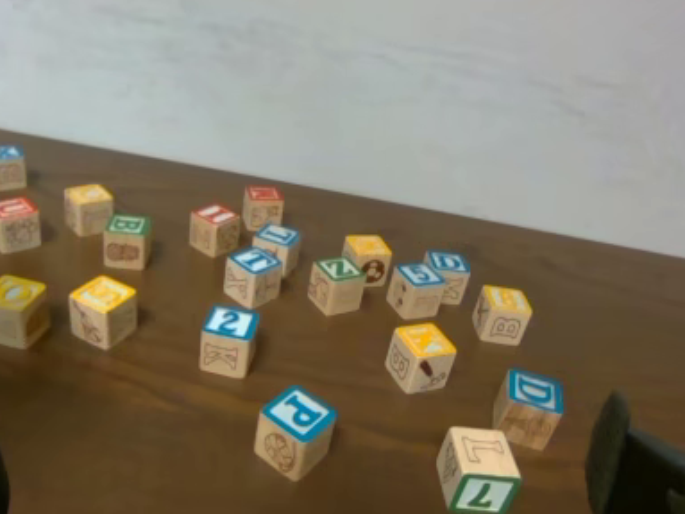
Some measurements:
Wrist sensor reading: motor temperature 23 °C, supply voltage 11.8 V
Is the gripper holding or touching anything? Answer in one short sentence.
No, the gripper doesn't appear to be holding or touching anything.
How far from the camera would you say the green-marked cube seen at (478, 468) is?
It's roughly 0.287 m from the lens.
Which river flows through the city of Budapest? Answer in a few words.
The Danube
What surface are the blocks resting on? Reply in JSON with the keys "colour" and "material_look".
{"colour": "dark brown", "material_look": "wood"}
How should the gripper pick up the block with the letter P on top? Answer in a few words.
Grip two opposite sides gently.
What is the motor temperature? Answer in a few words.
23 °C
